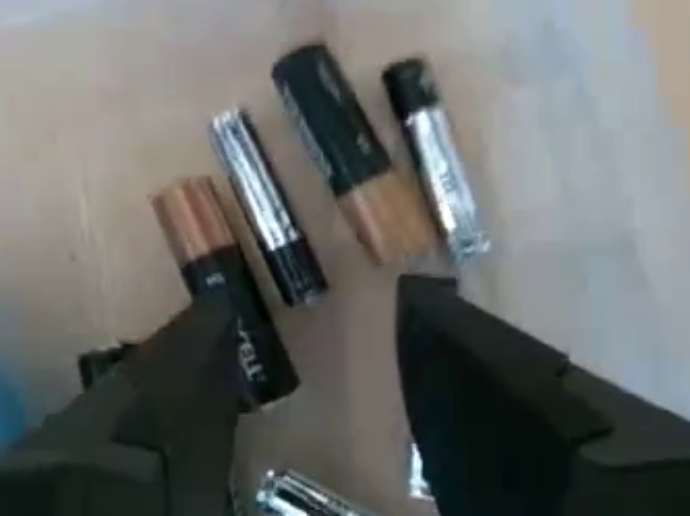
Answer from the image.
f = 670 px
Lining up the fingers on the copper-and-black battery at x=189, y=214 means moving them 2.4 centimetres left and 0.3 centimetres up.
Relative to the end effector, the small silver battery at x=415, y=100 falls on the right.
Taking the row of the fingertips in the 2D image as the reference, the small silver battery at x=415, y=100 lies above it.
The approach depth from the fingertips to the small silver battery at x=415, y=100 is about 4.9 centimetres.
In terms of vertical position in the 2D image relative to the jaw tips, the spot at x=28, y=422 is further down.
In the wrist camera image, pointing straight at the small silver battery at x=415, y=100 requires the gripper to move up.
